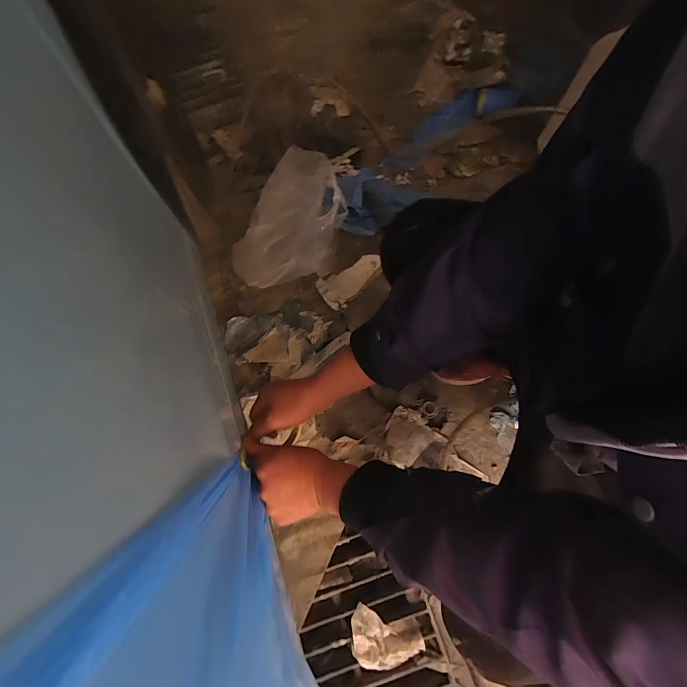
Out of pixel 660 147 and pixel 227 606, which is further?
pixel 227 606

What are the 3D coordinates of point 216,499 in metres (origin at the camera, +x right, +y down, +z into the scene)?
(-0.118, 0.145, 0.312)

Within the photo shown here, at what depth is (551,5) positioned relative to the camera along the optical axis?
0.965 metres

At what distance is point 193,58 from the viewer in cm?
95.9

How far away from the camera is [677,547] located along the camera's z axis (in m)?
0.193

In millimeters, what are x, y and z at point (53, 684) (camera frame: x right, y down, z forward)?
(-108, 127, 126)

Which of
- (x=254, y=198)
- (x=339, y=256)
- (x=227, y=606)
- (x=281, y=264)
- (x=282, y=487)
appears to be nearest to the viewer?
(x=227, y=606)

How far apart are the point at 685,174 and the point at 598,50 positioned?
0.692 metres

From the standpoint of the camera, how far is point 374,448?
73.8 centimetres

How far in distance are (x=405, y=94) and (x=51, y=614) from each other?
118.8 centimetres

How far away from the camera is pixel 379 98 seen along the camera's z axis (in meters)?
0.962

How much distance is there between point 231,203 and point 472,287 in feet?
2.610

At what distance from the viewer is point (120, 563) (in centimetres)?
17.4

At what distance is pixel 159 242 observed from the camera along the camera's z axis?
50.6 cm

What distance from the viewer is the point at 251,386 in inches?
29.80

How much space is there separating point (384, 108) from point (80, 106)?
81.7cm

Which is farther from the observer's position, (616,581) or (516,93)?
(516,93)

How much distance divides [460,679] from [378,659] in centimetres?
15.9

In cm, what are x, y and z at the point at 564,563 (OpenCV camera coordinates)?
(15.3, 15.3, 23.4)

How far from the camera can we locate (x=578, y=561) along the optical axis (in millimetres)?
229

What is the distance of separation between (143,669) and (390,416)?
610mm

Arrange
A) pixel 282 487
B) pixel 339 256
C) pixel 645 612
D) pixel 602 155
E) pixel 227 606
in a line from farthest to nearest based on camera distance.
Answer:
1. pixel 339 256
2. pixel 282 487
3. pixel 227 606
4. pixel 602 155
5. pixel 645 612

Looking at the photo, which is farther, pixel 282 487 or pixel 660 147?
pixel 282 487
